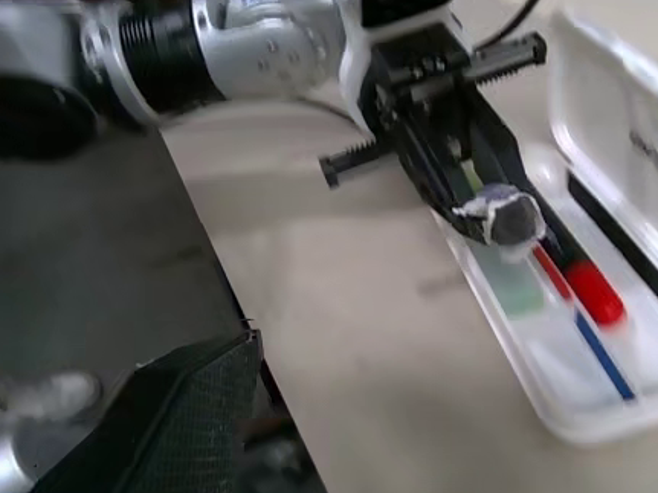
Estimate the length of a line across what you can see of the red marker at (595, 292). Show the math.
True span ~ 3.7 cm
Opposite edges: (575, 261), (616, 324)
Apparent span = sqrt((616 - 575)**2 + (324 - 261)**2) = 75 px
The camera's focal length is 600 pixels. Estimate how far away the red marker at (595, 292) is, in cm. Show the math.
Distance from the camera = focal length * true span / apparent span = 600 * 3.7 / 75 = 29.6 cm
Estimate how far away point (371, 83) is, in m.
0.276
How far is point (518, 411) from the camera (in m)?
0.251
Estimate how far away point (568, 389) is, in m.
0.253
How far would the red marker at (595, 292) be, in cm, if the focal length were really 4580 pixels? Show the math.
Distance from the camera = focal length * true span / apparent span = 4580 * 3.7 / 75 = 225.9 cm
